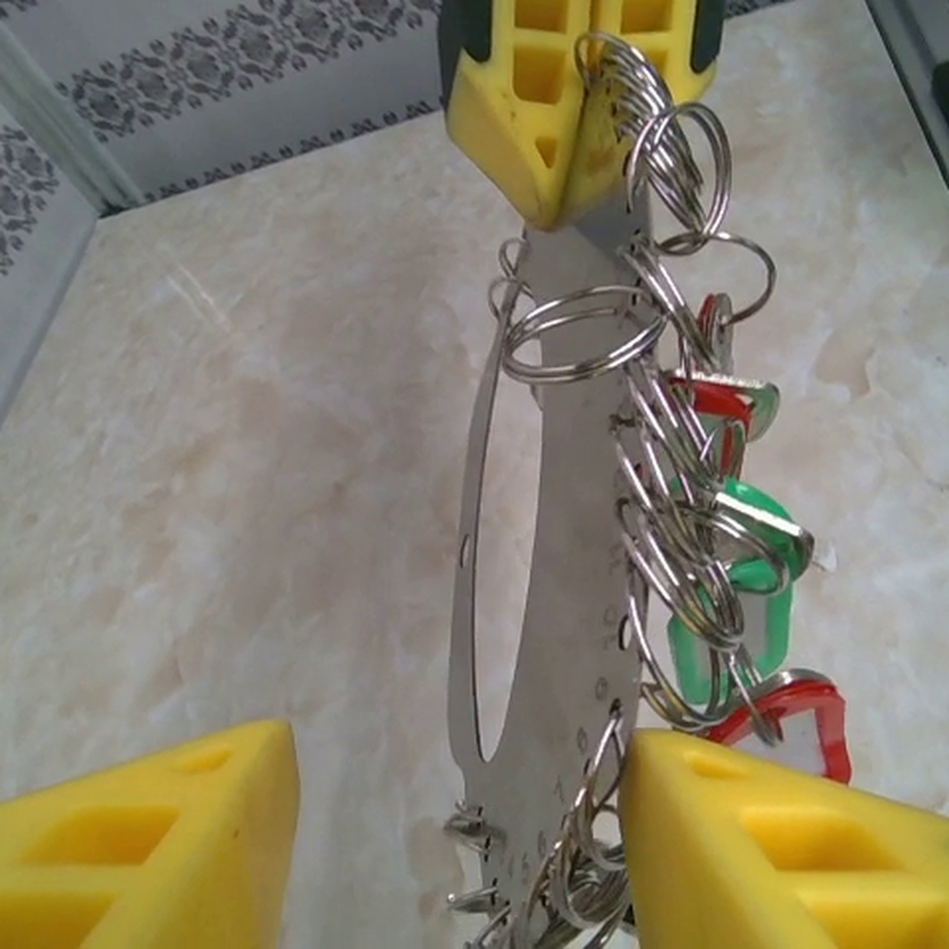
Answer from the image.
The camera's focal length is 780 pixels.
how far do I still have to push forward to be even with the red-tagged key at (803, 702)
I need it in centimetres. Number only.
1.3
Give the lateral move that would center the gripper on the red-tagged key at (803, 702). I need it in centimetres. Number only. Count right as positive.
4.7
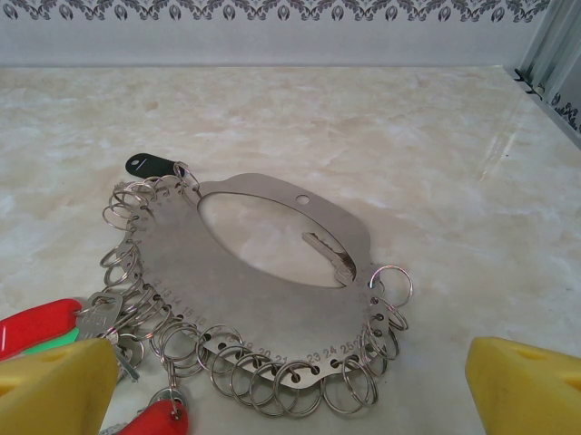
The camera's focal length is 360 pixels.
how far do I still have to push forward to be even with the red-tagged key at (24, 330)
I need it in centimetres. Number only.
6.5
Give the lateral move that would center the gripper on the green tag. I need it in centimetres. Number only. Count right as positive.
-11.2
